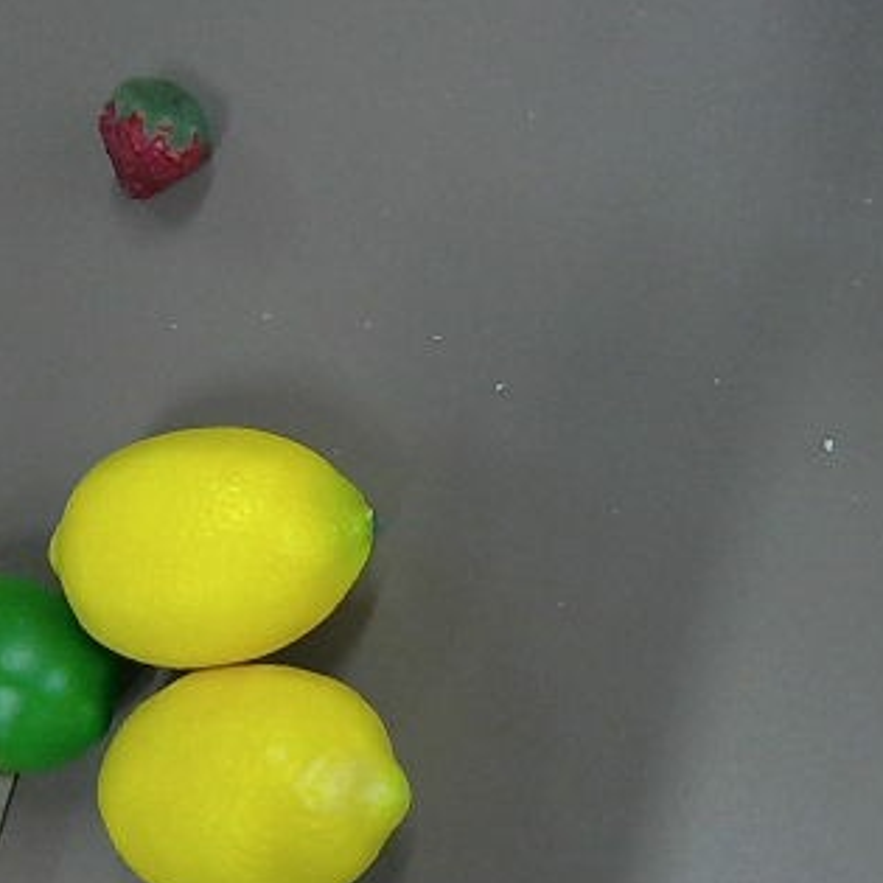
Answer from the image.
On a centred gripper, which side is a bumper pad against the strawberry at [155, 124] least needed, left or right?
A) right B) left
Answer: A
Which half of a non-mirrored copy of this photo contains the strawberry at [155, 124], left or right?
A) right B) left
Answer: B
